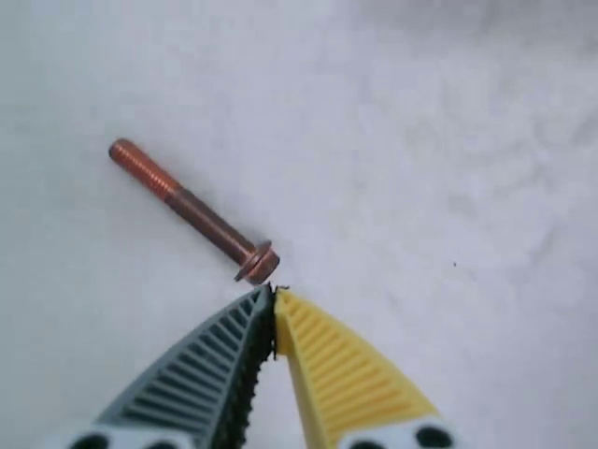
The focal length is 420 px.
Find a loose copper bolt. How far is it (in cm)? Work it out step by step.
Position in the image: (191, 210)
Edges: (128, 139), (268, 276)
Size in the image = sqrt((268 - 128)**2 + (276 - 139)**2) = 196 px
Actual size ~ 7.4 cm
Depth = focal length * actual size / size in the image = 420 * 7.4 / 196 = 15.9 cm
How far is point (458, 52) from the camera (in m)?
0.15
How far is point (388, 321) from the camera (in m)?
0.18
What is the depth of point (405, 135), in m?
0.16
